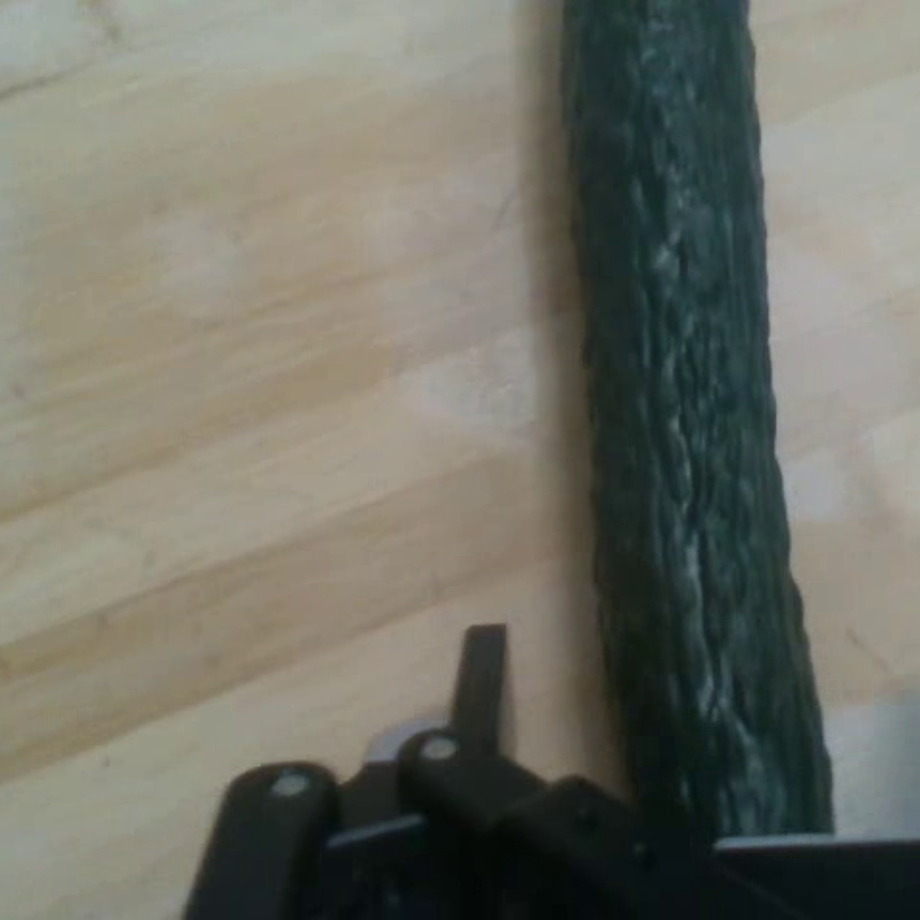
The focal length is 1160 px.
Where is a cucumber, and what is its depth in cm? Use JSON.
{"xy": [704, 643], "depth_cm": 18.5}
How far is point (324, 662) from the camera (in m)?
0.211
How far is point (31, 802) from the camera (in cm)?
20.3
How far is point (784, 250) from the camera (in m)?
0.243
